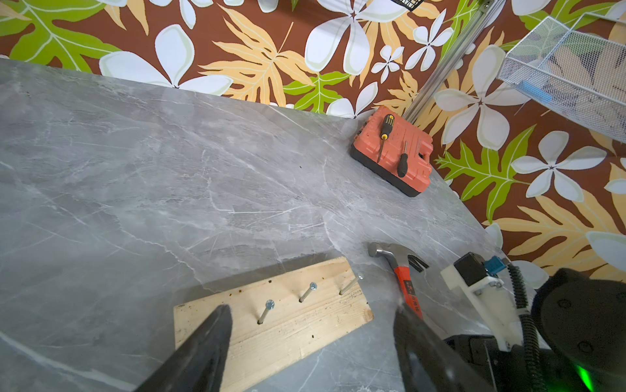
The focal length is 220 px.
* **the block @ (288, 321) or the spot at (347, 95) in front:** block @ (288, 321)
